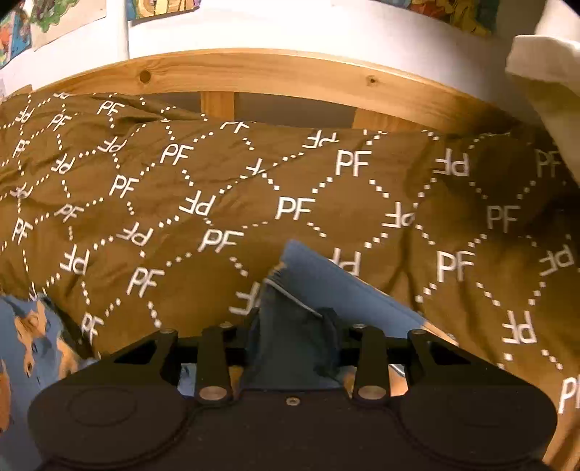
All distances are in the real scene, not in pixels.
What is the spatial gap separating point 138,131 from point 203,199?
131 mm

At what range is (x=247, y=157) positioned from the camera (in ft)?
0.866

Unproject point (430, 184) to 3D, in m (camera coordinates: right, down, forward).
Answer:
(0.116, -0.053, 0.204)

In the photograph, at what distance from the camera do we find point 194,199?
252mm

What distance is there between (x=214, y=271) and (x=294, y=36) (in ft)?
0.983

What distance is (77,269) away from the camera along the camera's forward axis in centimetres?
19.0

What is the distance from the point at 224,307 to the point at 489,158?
238mm

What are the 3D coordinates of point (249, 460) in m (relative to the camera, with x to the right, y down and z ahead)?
(-0.007, 0.036, 0.035)

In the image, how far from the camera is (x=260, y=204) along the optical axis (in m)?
0.240

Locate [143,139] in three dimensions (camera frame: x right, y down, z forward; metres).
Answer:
(-0.172, -0.123, 0.257)

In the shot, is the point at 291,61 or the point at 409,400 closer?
the point at 409,400

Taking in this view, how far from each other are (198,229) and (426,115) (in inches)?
10.29

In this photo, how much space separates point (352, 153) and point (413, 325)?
165 mm

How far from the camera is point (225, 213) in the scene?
23.3 centimetres

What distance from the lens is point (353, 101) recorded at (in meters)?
0.258

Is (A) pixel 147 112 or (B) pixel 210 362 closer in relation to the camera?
(B) pixel 210 362

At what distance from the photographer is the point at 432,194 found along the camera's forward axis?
203 mm

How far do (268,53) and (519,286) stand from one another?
1.035 feet

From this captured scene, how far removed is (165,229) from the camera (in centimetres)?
22.7

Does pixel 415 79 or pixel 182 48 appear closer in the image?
pixel 415 79

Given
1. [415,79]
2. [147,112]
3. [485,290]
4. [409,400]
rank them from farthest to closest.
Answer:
[147,112], [415,79], [485,290], [409,400]

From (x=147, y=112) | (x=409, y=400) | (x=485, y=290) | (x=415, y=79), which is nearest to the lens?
(x=409, y=400)

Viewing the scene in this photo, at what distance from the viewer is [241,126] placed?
273mm
